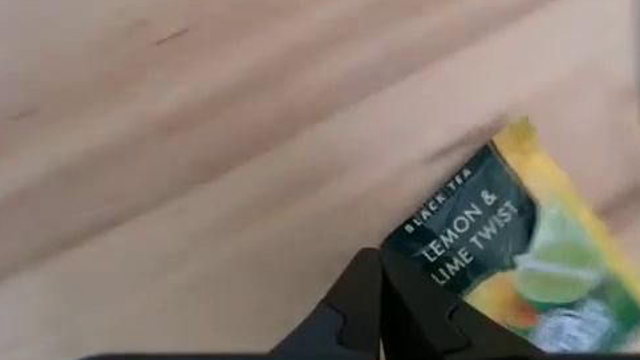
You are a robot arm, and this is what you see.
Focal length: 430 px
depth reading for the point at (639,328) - 126mm
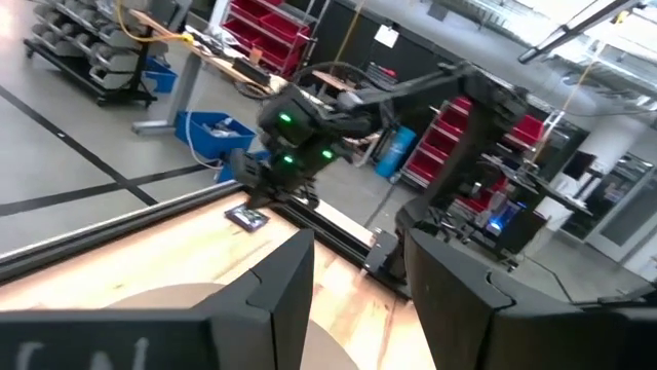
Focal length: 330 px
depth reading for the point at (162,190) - 2018mm
